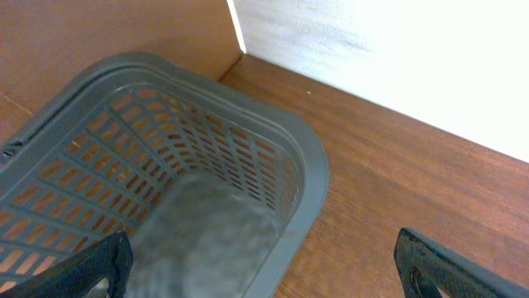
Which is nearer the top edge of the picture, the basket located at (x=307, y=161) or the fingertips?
the basket located at (x=307, y=161)
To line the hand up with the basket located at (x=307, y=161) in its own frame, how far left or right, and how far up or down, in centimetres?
3.4 centimetres right / 3.1 centimetres down
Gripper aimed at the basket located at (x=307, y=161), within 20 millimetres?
no
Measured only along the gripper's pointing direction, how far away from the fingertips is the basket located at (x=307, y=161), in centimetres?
11.8 centimetres
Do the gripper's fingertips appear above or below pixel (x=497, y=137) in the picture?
below
